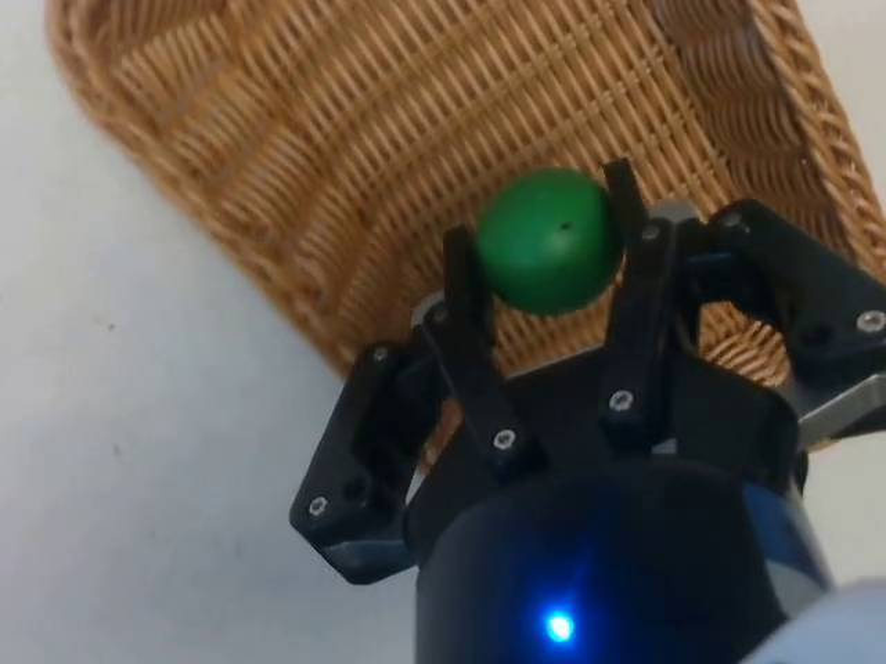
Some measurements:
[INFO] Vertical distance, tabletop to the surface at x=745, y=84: 4 cm
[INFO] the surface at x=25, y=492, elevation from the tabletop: 0 cm
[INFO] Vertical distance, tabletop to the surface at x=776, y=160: 4 cm
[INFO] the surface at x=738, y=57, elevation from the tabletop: 4 cm
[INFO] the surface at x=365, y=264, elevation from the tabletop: 3 cm
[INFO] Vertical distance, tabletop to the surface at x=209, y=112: 3 cm
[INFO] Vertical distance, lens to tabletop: 31 cm
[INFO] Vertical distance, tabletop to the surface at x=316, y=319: 6 cm
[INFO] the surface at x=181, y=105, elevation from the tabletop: 4 cm
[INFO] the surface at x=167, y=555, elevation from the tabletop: 0 cm
